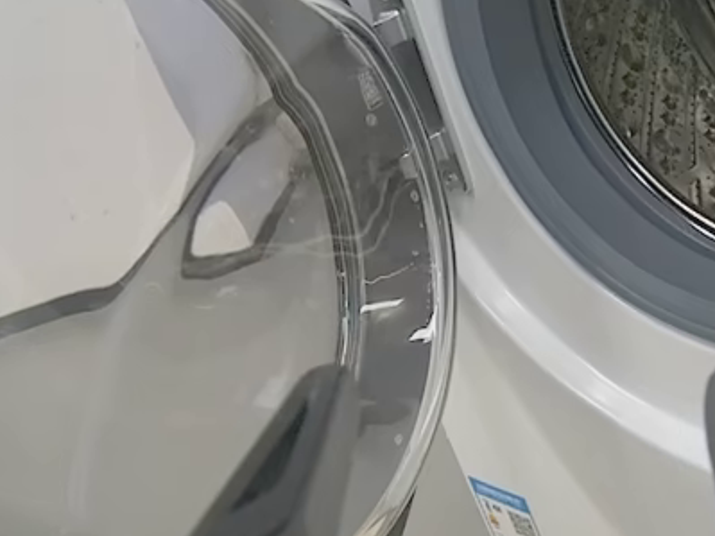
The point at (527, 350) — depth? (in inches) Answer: 20.8 in
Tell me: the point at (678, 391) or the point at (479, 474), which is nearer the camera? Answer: The point at (678, 391)
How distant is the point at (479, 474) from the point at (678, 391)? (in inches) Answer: 9.3 in
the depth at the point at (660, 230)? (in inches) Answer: 18.5 in
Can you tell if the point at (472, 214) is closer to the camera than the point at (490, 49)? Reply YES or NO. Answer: NO
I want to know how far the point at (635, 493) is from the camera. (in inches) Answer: 20.6 in
